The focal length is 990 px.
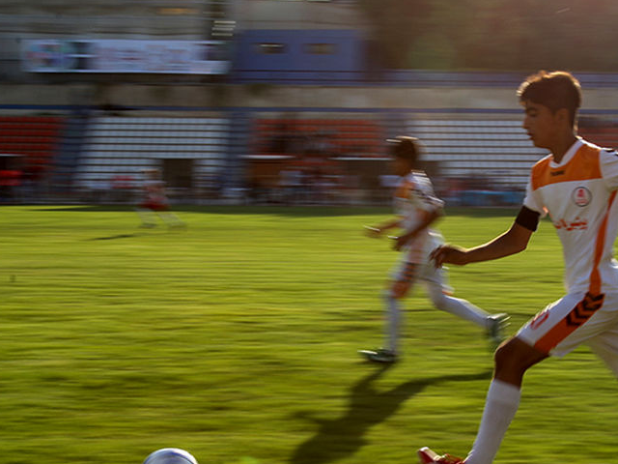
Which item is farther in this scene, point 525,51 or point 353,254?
point 525,51

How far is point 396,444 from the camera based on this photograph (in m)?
6.37

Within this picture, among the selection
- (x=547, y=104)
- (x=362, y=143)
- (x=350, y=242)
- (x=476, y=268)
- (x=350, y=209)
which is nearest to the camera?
(x=547, y=104)

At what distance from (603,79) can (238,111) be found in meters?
17.7

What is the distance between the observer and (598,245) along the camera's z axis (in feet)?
15.9

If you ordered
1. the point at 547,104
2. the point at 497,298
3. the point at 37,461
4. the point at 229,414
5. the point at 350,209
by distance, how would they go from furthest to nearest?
the point at 350,209, the point at 497,298, the point at 229,414, the point at 37,461, the point at 547,104

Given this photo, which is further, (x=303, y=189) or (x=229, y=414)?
(x=303, y=189)

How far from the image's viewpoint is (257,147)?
44119 mm

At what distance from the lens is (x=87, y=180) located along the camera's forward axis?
4220cm

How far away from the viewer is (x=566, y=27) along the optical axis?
5498cm

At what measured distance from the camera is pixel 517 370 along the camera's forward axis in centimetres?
491

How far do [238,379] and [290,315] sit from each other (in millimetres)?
3479

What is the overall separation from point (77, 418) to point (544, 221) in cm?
2524

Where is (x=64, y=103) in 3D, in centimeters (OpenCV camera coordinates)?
(-1162, -608, 4775)

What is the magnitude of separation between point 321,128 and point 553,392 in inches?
1482

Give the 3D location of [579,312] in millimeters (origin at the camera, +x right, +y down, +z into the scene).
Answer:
(1324, 394, 4793)

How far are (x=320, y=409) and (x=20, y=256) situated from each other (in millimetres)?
12626

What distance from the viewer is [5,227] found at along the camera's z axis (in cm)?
2610

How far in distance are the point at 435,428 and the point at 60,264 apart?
1163 centimetres

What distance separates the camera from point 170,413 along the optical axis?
709cm

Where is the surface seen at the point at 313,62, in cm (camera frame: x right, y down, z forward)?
(23, -868, 5096)

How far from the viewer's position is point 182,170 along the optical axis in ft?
142
